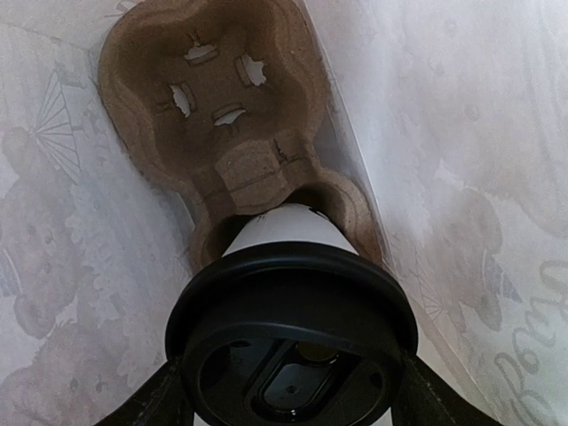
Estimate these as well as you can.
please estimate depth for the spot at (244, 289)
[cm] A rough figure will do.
It's 7 cm away.
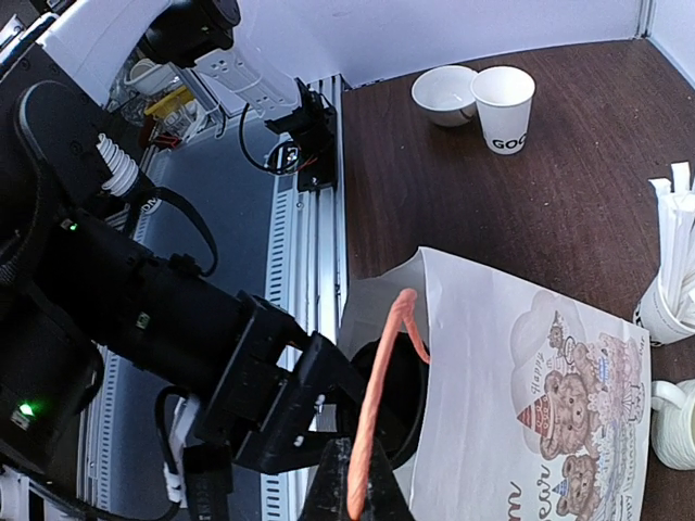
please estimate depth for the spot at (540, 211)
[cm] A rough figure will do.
It's 45 cm away.
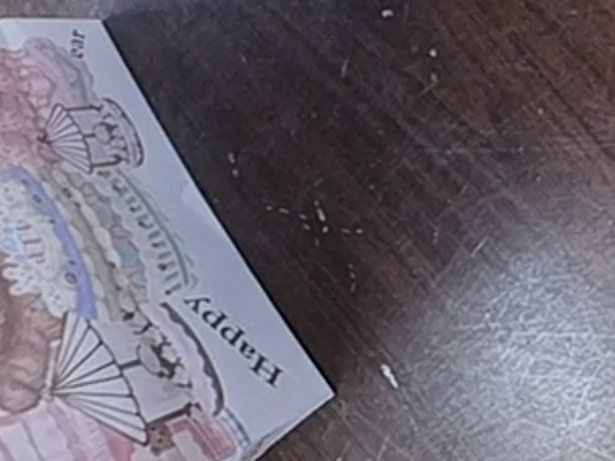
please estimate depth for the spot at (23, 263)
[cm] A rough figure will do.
It's 21 cm away.
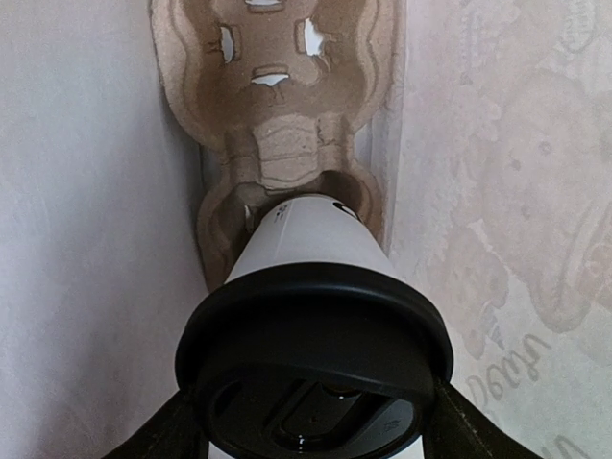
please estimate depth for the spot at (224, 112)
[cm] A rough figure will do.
It's 17 cm away.
